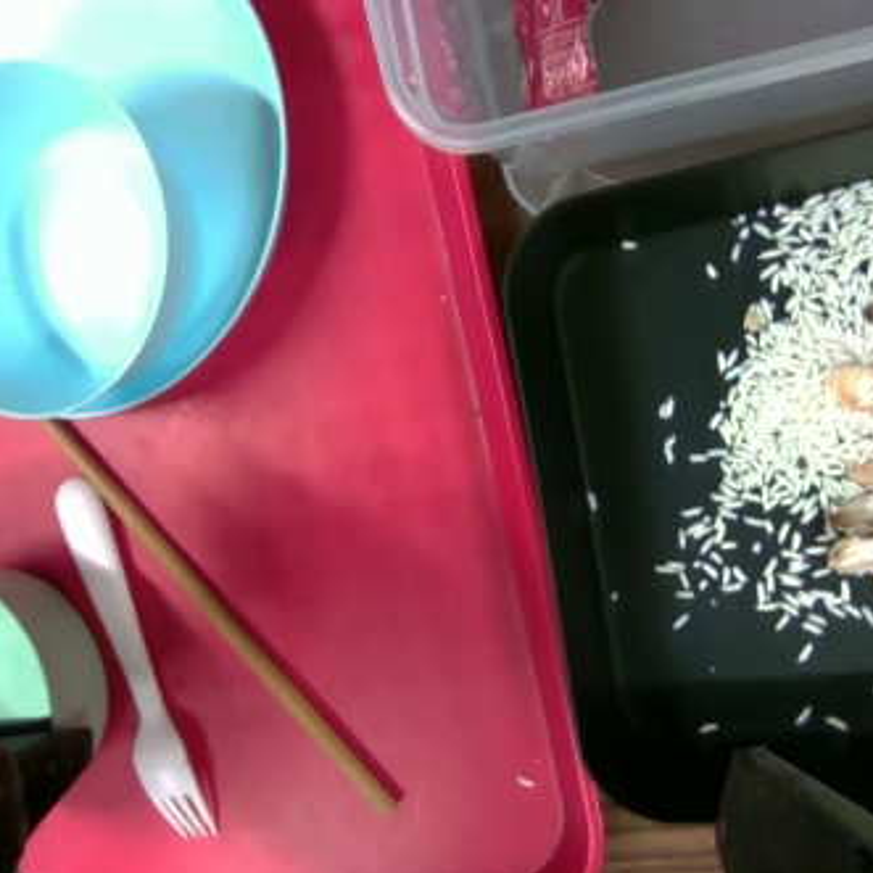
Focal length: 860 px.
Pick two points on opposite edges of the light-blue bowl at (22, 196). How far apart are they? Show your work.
Physical span ≈ 12.1 cm
Edges: (26, 61), (26, 415)
Apparent span = 415 − 61 = 354 px
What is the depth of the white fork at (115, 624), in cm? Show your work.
Physical span ≈ 15.6 cm
Edges: (66, 481), (188, 835)
Apparent span = √((188 − 66)² + (835 − 481)²) = 374 px
Depth = focal length × physical span / apparent span = 860 × 15.6 / 374 = 35.9 cm
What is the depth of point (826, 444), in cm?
25.8
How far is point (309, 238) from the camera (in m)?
0.31
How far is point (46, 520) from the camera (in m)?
0.36
